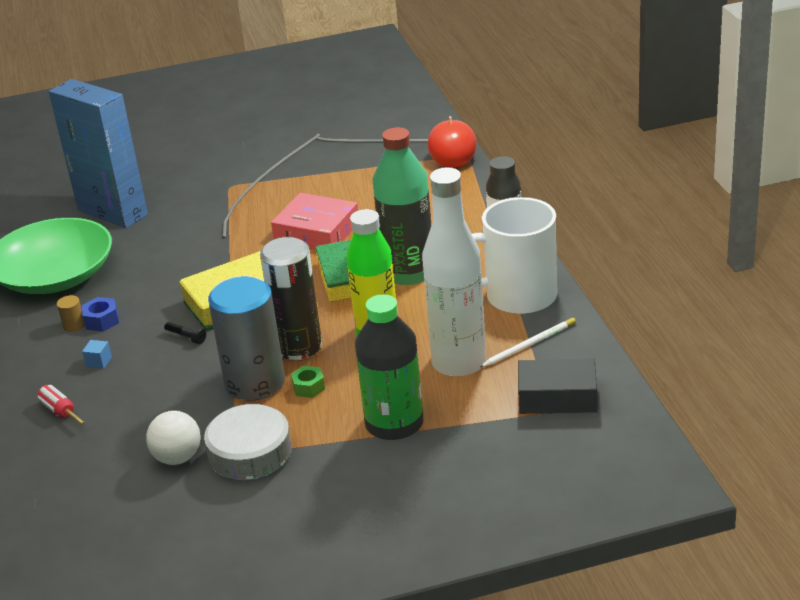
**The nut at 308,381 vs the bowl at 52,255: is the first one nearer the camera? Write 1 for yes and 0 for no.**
1

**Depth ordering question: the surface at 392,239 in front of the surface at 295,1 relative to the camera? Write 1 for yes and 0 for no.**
1

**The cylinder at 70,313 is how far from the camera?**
5.4 ft.

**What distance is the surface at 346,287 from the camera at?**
5.4 ft.

